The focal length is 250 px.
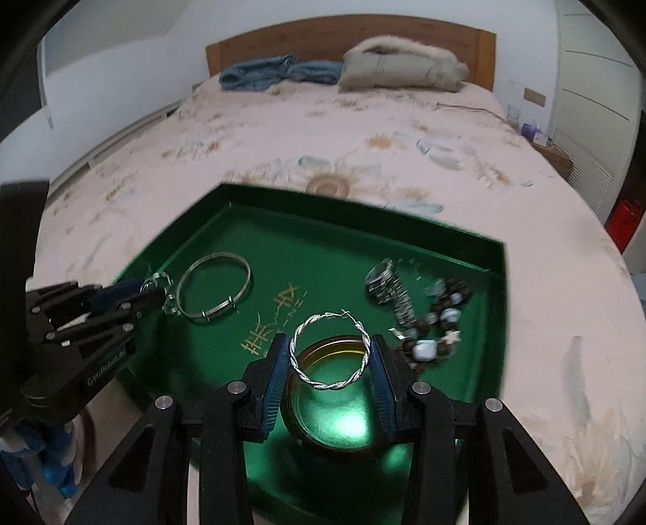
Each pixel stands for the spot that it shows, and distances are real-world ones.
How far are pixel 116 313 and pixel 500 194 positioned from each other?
423 millimetres

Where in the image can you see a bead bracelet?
(439, 326)

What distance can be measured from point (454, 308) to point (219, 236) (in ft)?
0.752

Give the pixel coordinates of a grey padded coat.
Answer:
(400,64)

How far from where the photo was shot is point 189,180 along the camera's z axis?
1.133 ft

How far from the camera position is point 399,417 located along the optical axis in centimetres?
6.7

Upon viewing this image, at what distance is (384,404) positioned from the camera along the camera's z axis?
0.080m

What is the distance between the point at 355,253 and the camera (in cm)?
20.9

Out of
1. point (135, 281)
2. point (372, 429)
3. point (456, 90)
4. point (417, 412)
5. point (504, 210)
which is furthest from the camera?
point (456, 90)

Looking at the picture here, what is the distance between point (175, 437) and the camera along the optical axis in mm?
53

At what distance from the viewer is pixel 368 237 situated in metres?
0.219

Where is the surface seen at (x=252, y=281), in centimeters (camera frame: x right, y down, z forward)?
(-6.2, 0.5, 19.7)

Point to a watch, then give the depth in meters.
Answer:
[386, 287], 0.171 meters

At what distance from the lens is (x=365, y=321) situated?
0.165 m

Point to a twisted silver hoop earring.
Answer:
(329,385)

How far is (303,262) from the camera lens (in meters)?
0.206

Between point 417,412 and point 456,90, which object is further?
point 456,90

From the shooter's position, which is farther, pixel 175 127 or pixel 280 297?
pixel 175 127

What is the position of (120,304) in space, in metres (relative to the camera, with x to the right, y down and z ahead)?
(-0.138, 0.019, 0.121)

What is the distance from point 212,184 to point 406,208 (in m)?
0.270

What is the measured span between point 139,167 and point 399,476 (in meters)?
0.812

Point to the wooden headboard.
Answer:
(351,30)

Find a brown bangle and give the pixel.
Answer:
(334, 442)
